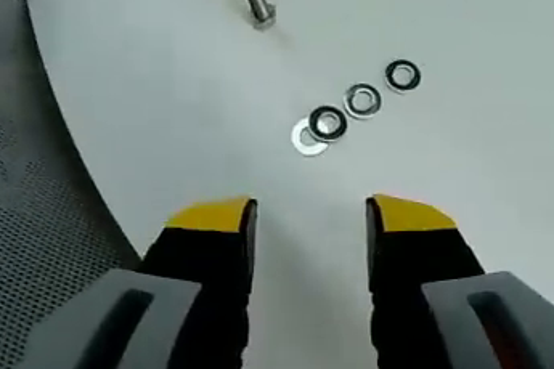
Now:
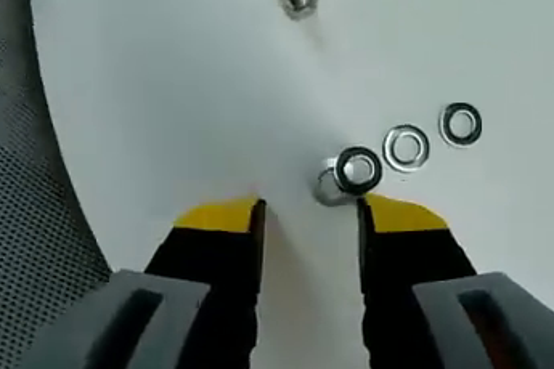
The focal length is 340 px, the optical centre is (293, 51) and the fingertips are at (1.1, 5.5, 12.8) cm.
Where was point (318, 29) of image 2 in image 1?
[280, 32]
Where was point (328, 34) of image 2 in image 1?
[287, 34]
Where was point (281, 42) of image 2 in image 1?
[252, 47]
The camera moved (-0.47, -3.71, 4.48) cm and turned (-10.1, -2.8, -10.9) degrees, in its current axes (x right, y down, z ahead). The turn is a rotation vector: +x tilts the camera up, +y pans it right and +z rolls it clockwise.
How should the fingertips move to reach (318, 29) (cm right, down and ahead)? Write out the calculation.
In image 1: (280, 32)
Lens distortion: small
Corrected for the turn = (280, 32) rotated by (10.1, 2.8, 10.9) degrees = (306, -30)
Parallax in y = -30 − 29 = -59 px
Pixels from centre = -30 − 51 = -81 px
Depth = (focal length × move down − pixels from centre × move ahead) ÷ parallax = (340 × (-3.71) − (-81) × 4.48) ÷ (-59) = (-1261.4 − (-362.88)) ÷ (-59) = -898.52 ÷ (-59) = 15.2 cm
Right of the camera = (x − centre x) × depth ÷ focal length = (318 − 293) × 15.2 ÷ 340 = 1.1 cm
Down from the camera = (y − centre y) × depth ÷ focal length = (29 − 51) × 15.2 ÷ 340 = -1.0 cm
Offset = (right, down, depth) − fingertips = (1.1, -1.0, 15.2) − (1.1, 5.5, 12.8) = (0.0, -6.5, 2.4) cm
Would closing now pinch that exact spot? no
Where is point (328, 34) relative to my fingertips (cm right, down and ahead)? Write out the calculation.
In image 1: (287, 34)
Lens distortion: small
Corrected for the turn = (287, 34) rotated by (10.1, 2.8, 10.9) degrees = (313, -26)
Parallax in y = -26 − 34 = -60 px
Pixels from centre = -26 − 51 = -77 px
Depth = (focal length × move down − pixels from centre × move ahead) ÷ parallax = (340 × (-3.71) − (-77) × 4.48) ÷ (-60) = (-1261.4 − (-344.96)) ÷ (-60) = -916.44 ÷ (-60) = 15.3 cm
Right of the camera = (x − centre x) × depth ÷ focal length = (328 − 293) × 15.3 ÷ 340 = 1.6 cm
Down from the camera = (y − centre y) × depth ÷ focal length = (34 − 51) × 15.3 ÷ 340 = -0.8 cm
Offset = (right, down, depth) − fingertips = (1.6, -0.8, 15.3) − (1.1, 5.5, 12.8) = (0.5, -6.3, 2.5) cm
Would closing now pinch that exact spot? no
